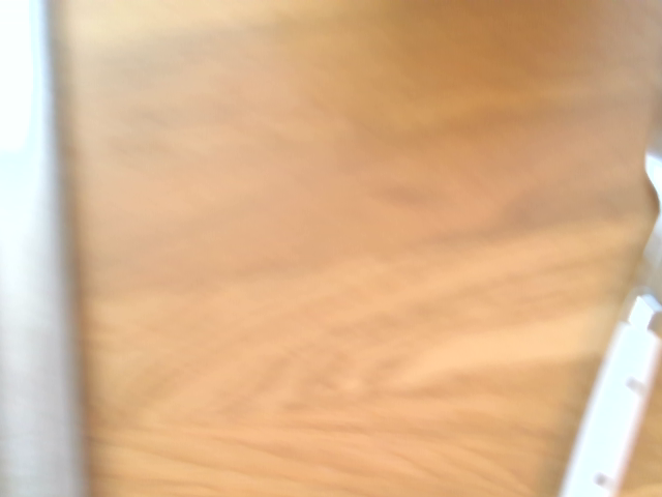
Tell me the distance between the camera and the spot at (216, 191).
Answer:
22.3 centimeters
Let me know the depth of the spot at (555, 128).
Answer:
22.3 centimeters
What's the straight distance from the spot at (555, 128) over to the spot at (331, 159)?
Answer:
8.0 centimeters
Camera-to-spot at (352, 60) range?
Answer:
22.5 centimeters
